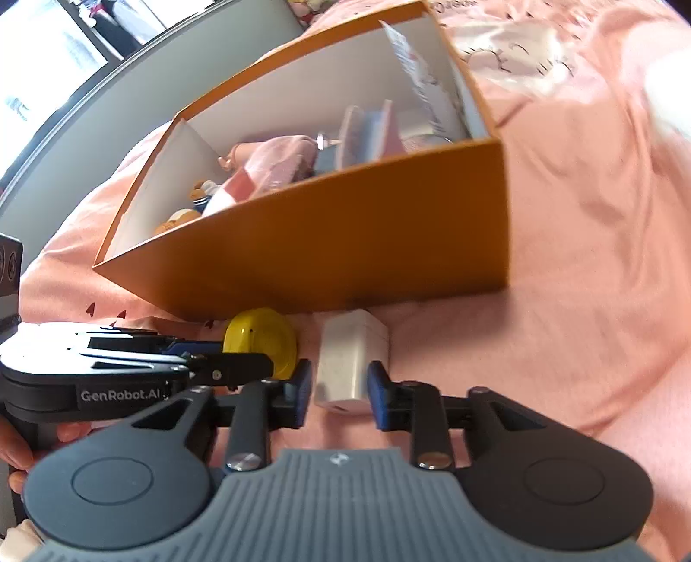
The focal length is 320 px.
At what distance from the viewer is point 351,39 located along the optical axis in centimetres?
22.7

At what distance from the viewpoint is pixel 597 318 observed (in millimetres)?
124

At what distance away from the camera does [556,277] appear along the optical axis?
0.507 feet

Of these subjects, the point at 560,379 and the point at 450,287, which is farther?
the point at 450,287

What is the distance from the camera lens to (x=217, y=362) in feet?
0.50

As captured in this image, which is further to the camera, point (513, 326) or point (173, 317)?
point (173, 317)

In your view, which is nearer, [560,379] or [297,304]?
[560,379]

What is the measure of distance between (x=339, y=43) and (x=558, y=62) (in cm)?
25.4

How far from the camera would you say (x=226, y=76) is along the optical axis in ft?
4.70

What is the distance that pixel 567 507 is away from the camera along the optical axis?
3.6 centimetres

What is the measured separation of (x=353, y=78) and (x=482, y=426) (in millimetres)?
312

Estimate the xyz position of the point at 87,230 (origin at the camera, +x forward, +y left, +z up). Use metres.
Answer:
(0.278, 0.283, 0.069)

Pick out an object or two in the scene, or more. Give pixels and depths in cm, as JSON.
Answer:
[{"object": "white power adapter", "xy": [351, 361], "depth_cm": 15.7}]

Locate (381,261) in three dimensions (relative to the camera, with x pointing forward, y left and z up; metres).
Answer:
(0.166, -0.021, 0.016)

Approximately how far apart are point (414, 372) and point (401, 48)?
21.5 centimetres

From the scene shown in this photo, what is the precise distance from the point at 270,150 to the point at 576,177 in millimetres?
220

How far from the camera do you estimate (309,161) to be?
7.30 inches

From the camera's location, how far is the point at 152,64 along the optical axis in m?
1.09
